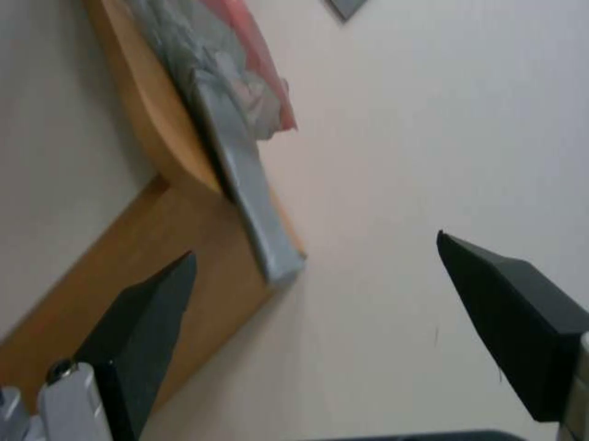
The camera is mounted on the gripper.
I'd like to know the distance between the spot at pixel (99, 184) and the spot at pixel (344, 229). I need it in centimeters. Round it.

37 centimeters

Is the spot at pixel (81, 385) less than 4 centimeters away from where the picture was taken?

No

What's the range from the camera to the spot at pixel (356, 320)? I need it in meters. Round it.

0.47 meters

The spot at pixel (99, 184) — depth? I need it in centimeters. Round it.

20 centimeters

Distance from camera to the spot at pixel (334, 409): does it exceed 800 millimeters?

No

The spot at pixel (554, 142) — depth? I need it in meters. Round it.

0.43 meters

